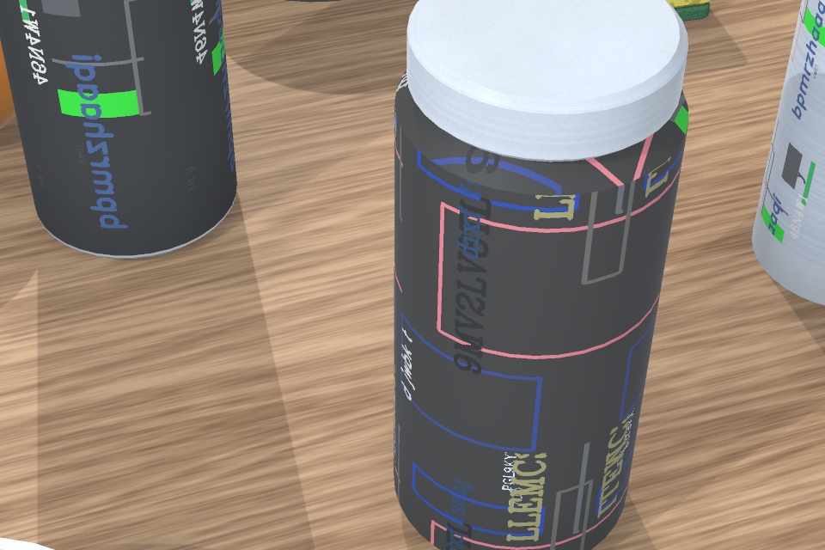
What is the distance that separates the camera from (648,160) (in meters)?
0.302

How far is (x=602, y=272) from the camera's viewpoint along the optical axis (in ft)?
1.027

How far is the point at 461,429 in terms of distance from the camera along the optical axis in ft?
1.141

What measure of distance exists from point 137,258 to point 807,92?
0.211 metres

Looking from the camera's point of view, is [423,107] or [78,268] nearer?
[423,107]

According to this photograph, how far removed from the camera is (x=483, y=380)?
334 millimetres

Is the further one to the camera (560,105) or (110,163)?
(110,163)

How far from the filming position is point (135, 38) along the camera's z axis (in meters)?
0.416

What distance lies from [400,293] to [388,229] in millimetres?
144

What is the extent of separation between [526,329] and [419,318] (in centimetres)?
2.8

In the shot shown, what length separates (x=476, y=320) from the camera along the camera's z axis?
12.70 inches

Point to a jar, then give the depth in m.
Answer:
(529, 260), 0.307 m

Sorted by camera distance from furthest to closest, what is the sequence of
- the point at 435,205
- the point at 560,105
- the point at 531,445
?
the point at 531,445
the point at 435,205
the point at 560,105

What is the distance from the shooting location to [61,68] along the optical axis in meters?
0.421

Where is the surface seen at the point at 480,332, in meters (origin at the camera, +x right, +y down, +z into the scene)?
(0.015, 0.012, 0.324)

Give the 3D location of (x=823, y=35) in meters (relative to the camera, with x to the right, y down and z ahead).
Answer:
(0.114, -0.066, 0.411)

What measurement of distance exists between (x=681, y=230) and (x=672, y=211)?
0.165 metres

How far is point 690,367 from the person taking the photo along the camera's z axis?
44.1cm
